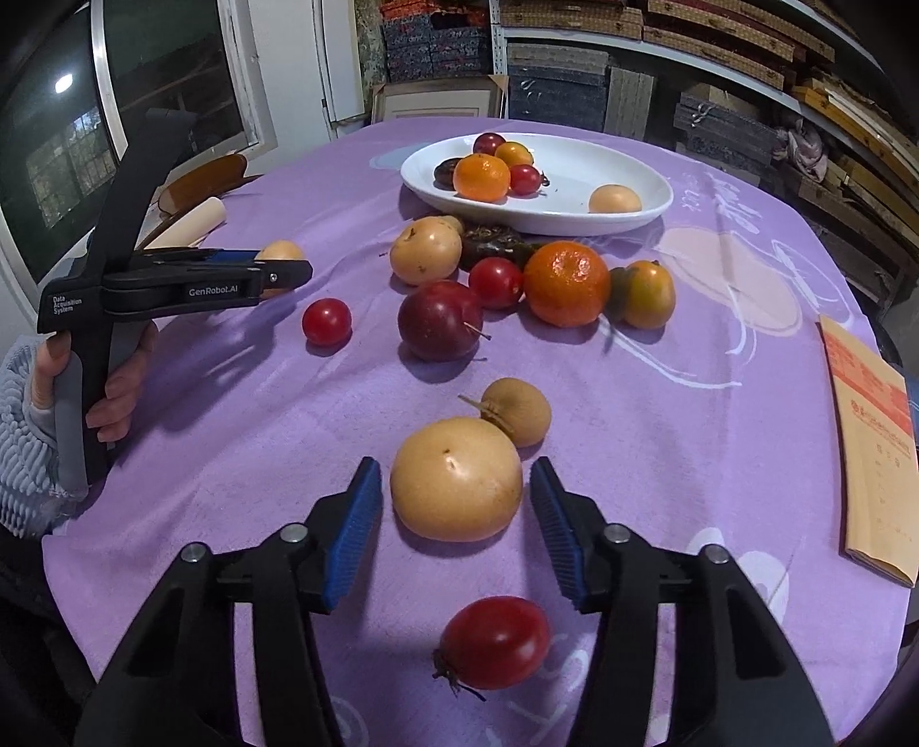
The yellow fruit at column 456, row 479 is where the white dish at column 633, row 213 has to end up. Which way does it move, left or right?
left

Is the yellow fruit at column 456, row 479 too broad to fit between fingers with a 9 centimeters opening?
no

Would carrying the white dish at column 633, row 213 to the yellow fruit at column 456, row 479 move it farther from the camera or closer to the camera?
closer

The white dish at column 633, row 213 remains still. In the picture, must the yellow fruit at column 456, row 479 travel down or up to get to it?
up

